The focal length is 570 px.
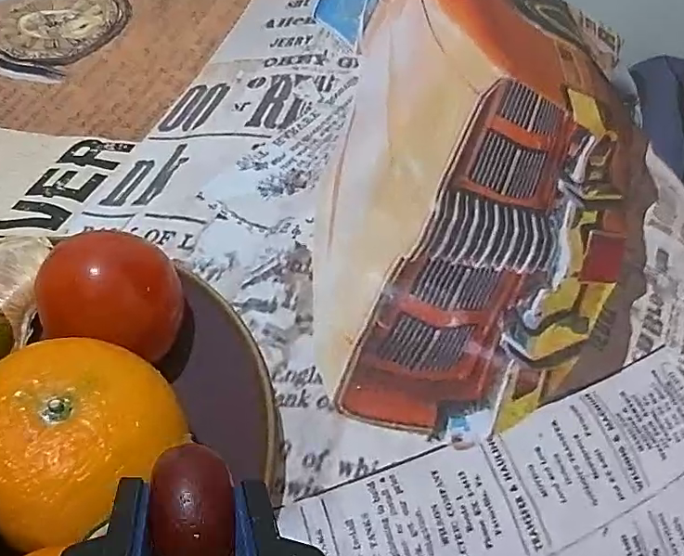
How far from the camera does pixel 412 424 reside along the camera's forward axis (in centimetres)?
17.9

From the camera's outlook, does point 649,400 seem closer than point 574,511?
No

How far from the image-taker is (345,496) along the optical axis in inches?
6.26

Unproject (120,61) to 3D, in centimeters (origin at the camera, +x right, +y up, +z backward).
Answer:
(-15.4, 16.6, -38.5)

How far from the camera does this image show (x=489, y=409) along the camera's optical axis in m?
0.184

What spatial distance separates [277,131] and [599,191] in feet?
0.589

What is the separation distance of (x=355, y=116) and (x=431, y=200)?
7.8cm

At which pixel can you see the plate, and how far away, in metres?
(256, 384), 0.169 metres

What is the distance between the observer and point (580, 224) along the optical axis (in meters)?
0.266

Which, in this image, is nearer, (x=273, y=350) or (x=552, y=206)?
(x=273, y=350)

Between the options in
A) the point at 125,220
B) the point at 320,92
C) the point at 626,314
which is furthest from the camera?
the point at 320,92

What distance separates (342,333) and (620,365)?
109mm

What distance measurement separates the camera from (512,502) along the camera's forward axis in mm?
160

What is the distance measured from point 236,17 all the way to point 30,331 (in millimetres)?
340

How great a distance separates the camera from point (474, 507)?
0.158m

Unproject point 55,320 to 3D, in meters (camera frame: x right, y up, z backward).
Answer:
(-0.087, -0.012, -0.159)

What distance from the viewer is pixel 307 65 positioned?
1.176 ft

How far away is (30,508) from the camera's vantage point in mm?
109
